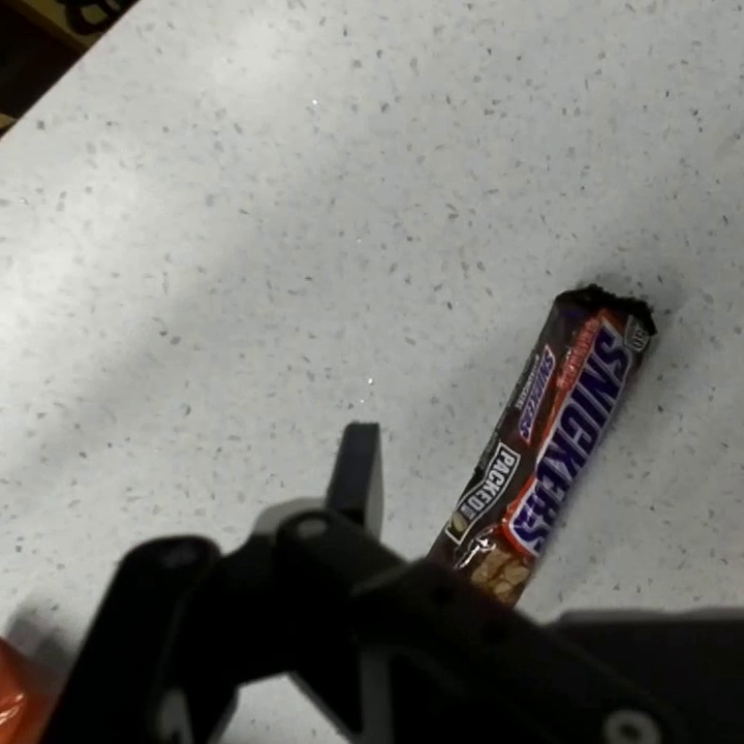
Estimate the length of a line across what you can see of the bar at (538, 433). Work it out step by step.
True size ~ 3.1 cm
Opposite edges: (501, 414), (589, 459)
Apparent size = sqrt((589 - 501)**2 + (459 - 414)**2) = 99 px
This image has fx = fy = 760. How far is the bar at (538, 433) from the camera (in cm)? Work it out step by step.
Depth = focal length * true size / apparent size = 760 * 3.1 / 99 = 23.8 cm
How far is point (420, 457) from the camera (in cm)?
26.5
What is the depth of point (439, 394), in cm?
26.2
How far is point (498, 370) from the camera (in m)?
0.263
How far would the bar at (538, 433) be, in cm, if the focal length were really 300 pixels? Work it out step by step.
Depth = focal length * true size / apparent size = 300 * 3.1 / 99 = 9.4 cm
